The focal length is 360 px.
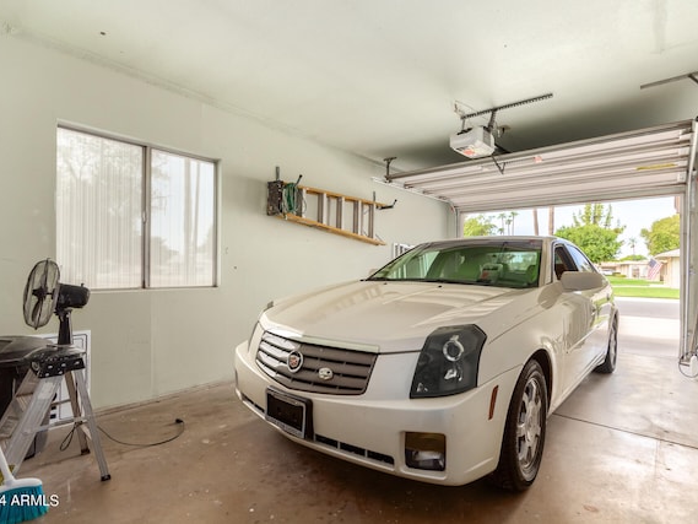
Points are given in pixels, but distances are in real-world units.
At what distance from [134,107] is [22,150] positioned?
33.6 inches

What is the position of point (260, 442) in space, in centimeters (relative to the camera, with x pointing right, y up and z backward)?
(-56, -115, -233)

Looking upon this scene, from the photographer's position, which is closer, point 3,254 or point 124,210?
point 3,254

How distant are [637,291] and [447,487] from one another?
30.3 metres

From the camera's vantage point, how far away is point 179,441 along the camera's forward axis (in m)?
2.40

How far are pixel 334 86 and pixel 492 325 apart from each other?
2.57 m

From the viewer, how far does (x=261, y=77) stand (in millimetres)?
3108

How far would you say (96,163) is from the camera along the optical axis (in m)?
3.04

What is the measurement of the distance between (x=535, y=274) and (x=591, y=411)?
1418 millimetres

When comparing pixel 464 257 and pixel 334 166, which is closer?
pixel 464 257

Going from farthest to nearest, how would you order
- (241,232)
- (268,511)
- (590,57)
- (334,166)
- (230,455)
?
(334,166) → (241,232) → (590,57) → (230,455) → (268,511)

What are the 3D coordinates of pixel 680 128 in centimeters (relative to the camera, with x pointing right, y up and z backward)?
(279, 112, -292)

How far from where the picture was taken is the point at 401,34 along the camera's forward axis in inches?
96.1

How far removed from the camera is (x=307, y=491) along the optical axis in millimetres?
1793

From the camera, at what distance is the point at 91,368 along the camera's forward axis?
2866 mm

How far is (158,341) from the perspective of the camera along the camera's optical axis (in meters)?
3.24

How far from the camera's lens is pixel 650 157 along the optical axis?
3.74m

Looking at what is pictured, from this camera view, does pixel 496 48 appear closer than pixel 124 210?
Yes

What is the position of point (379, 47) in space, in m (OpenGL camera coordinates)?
(0.23, 1.54, -2.60)

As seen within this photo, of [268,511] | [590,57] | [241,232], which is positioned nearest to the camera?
[268,511]

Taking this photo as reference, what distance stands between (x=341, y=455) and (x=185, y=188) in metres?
2.96

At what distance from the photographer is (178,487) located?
188 cm

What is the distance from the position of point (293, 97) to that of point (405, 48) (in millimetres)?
1265
